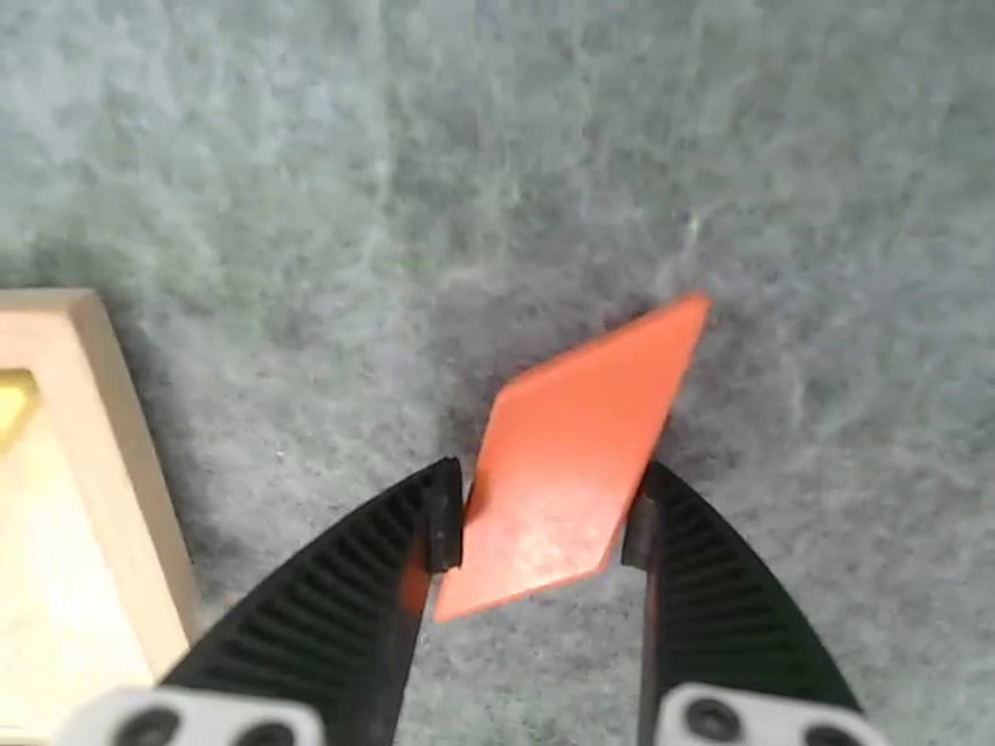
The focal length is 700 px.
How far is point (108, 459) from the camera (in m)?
0.11
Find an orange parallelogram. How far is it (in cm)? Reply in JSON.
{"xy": [577, 460], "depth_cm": 10.9}
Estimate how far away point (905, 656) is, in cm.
14.0
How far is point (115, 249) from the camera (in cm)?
10.6
